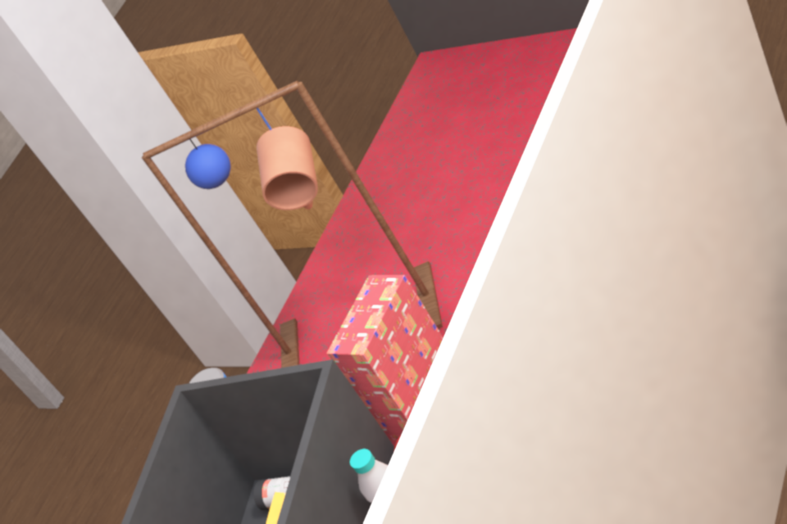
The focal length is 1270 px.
Find the depth of the box located at 387,350. I need it in feet. Reply in plain English. That's 5.8 feet.
How far is it from the point at 639,237 over to the ball located at 207,166? I need it in feet. Reply in plain English. 2.1 feet or so.
How far off is the mug located at 287,159 from whoever took this picture? I need it in feet. Reply in plain English. The depth is 5.9 feet.
How far away does the ball located at 207,166 sit from the point where this was shot? I need it in feet. Reply in plain English. Roughly 6.0 feet.
Who is nearer to the camera, the point at 324,357 or the point at 308,368? Reply in plain English. The nearer one is the point at 308,368.
Compute the depth of the point at 639,237 in camera coordinates. I need it in feet. Reply in plain English. That's 6.0 feet.
need distance the box located at 387,350 to the mug located at 287,159
I need it in feet. Reply in plain English. I'd say 1.0 feet.
What's the additional depth of the point at 93,329 compared with the point at 138,484? I need it in feet. Reply in plain English. My estimate is 6.7 feet.
